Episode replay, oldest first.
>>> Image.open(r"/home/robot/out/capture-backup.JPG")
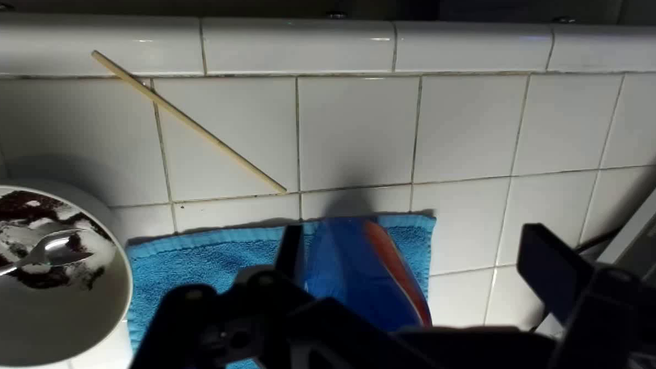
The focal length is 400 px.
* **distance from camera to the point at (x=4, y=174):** 12 inches.
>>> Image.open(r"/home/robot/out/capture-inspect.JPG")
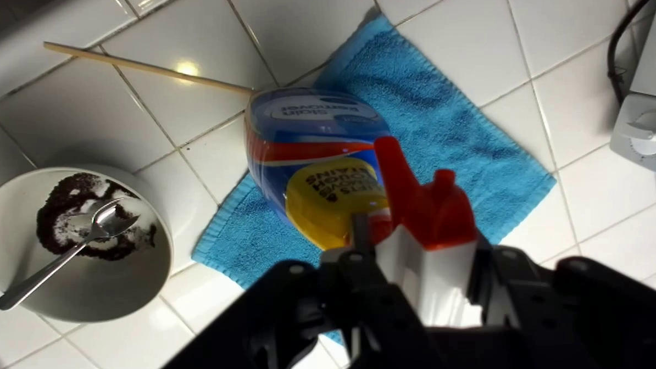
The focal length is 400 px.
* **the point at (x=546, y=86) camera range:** 16 inches.
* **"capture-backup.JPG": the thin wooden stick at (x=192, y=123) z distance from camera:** 13 inches.
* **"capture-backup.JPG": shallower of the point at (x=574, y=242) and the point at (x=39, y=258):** The point at (x=39, y=258).
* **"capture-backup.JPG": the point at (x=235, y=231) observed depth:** 14 inches.
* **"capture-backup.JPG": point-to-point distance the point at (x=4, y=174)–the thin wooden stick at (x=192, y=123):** 6 inches.
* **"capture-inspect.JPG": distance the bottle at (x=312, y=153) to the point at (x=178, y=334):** 13 inches.
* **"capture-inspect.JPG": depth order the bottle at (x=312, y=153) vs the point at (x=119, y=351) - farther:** The point at (x=119, y=351).
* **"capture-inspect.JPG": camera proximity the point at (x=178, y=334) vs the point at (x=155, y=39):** The point at (x=155, y=39).
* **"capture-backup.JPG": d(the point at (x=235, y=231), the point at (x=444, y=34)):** 10 inches.
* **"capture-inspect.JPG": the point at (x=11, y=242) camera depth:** 14 inches.
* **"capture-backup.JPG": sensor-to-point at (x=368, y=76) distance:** 14 inches.
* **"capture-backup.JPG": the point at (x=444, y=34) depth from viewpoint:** 14 inches.
